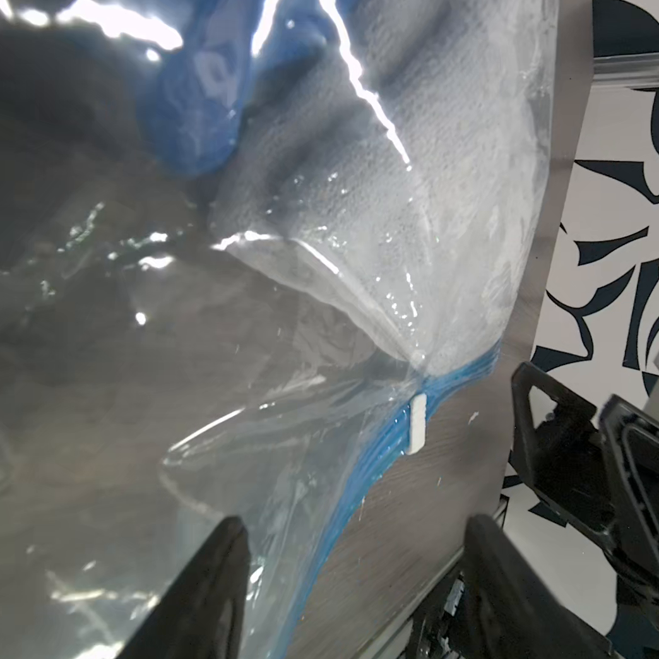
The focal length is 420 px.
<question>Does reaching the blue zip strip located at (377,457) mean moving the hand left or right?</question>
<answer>Looks like right.</answer>
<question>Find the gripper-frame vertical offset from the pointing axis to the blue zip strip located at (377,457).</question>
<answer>Shift 10.7cm down.</answer>
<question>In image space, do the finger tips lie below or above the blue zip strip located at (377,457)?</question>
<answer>The finger tips appear below the blue zip strip located at (377,457) in the shot.</answer>
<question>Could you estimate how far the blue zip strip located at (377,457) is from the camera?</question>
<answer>Maybe 25.8cm.</answer>
